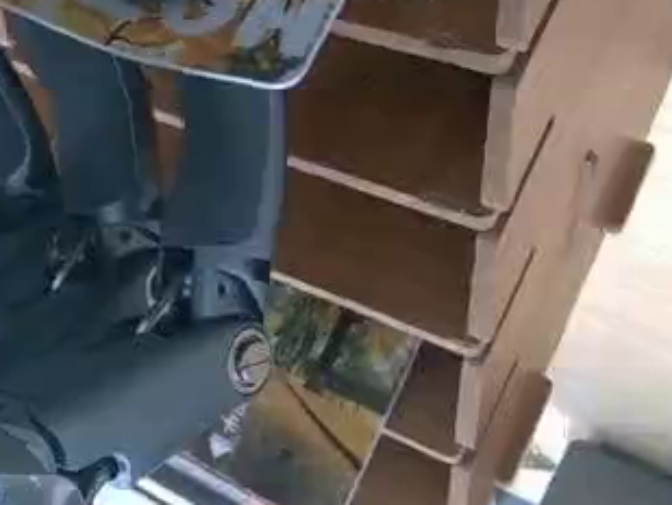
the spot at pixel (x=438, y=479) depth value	21.1 centimeters.
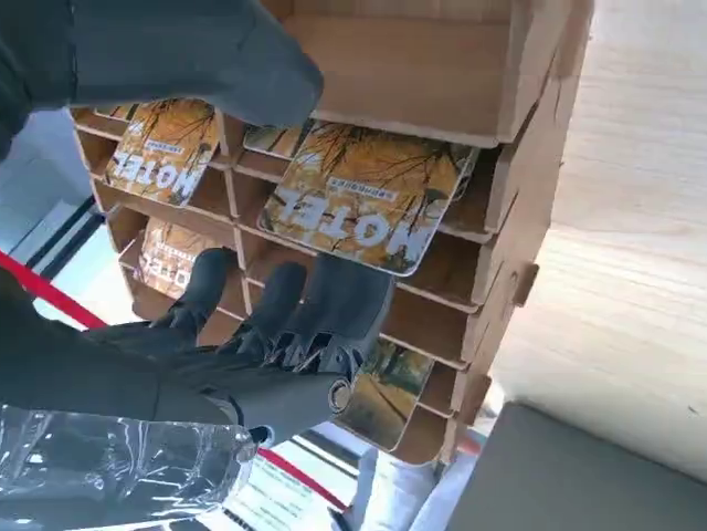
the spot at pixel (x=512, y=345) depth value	37.9 centimeters.
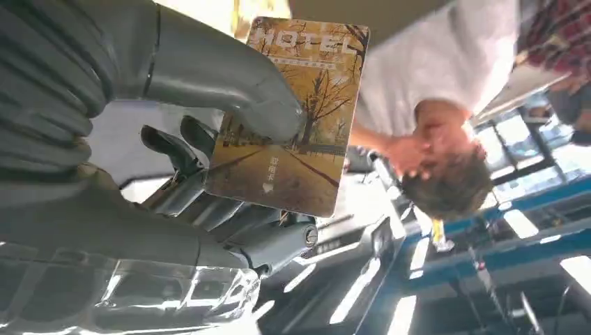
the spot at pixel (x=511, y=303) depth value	172.4 centimeters.
